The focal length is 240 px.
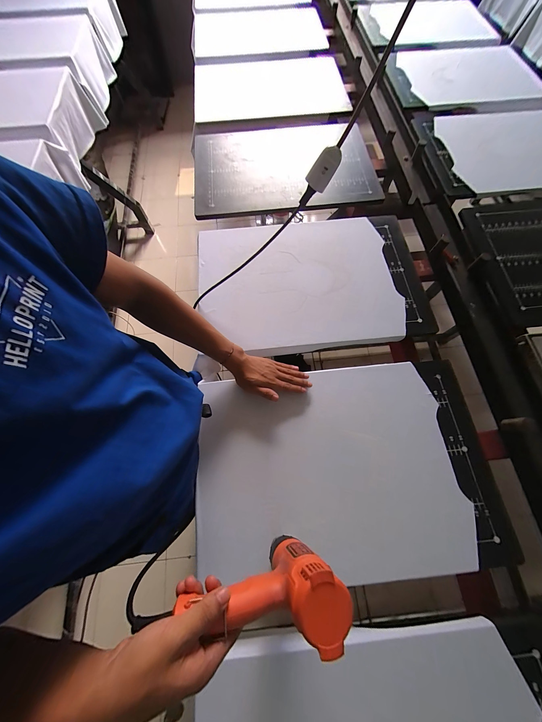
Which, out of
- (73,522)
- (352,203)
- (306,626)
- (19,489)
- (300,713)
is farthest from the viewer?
(352,203)

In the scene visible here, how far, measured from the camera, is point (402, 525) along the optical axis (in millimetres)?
442

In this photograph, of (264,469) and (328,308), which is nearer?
(264,469)

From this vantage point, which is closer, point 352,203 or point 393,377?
point 393,377

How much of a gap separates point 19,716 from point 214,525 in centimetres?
28.3

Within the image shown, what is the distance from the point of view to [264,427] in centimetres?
52.6

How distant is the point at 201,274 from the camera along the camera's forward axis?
0.694 m

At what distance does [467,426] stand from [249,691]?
0.662 meters

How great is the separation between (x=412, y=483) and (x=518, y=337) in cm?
44.6

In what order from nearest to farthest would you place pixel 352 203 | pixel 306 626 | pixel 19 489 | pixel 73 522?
1. pixel 19 489
2. pixel 73 522
3. pixel 306 626
4. pixel 352 203

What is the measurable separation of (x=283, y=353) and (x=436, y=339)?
1.508 metres

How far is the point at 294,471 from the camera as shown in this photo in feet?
1.612

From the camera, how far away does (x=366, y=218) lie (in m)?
0.734

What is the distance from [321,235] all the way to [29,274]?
691mm

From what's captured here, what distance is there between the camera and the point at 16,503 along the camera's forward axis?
0.565ft

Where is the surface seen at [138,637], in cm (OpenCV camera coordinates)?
(-12.2, 25.5, 21.9)

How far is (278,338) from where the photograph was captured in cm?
59.9

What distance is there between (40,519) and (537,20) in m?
2.758

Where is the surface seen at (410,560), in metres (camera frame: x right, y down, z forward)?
(0.245, 0.351, 0.418)

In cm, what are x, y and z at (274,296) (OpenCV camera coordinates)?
(1.0, -17.4, 64.5)

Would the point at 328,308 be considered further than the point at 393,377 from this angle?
Yes

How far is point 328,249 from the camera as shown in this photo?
0.685m

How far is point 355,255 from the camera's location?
2.203 ft
